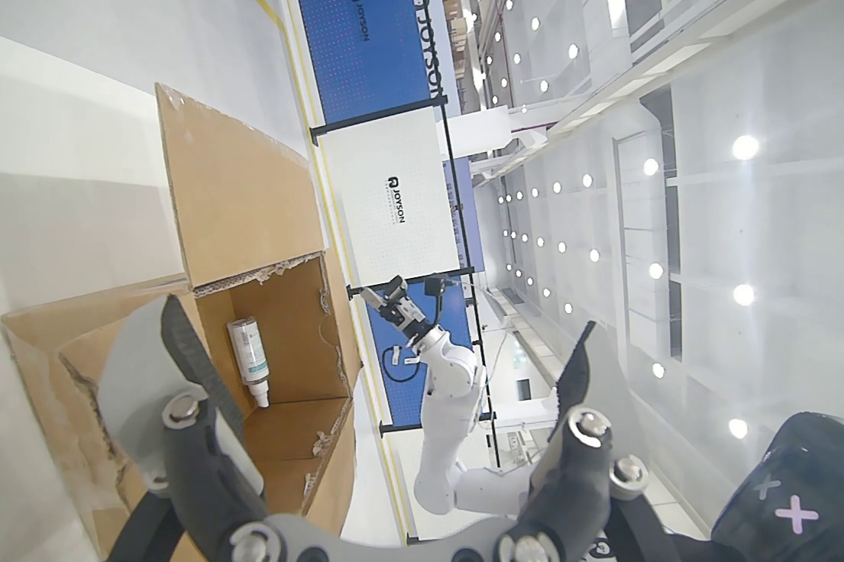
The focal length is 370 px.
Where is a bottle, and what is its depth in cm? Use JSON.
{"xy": [244, 331], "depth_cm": 50.4}
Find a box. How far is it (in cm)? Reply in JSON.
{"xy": [253, 256], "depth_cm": 27.8}
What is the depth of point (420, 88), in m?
2.84
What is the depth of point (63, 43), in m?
0.95
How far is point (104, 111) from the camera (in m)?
0.36
